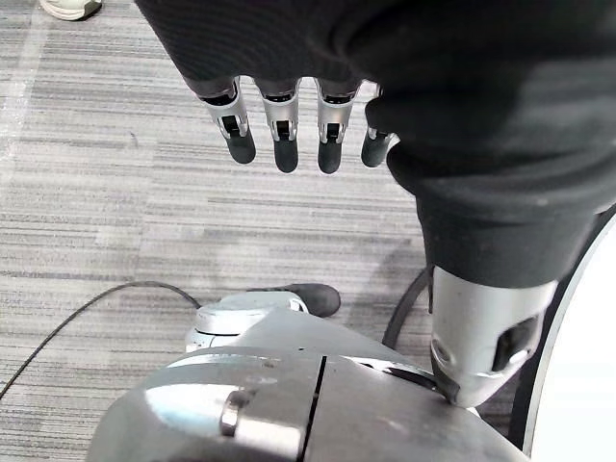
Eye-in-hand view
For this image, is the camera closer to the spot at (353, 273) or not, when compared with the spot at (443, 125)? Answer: No.
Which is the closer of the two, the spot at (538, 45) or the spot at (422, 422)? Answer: It looks like the spot at (538, 45) is nearer.
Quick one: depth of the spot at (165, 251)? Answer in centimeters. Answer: The camera is 57.7 centimetres from the spot at (165, 251).
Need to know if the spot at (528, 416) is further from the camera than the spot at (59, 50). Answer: No.
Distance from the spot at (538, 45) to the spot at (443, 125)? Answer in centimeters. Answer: ~1.6 centimetres
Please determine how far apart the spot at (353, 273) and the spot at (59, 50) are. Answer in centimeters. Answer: Best guess: 80.4 centimetres.
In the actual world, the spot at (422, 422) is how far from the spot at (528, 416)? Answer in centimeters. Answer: It's about 25.1 centimetres.
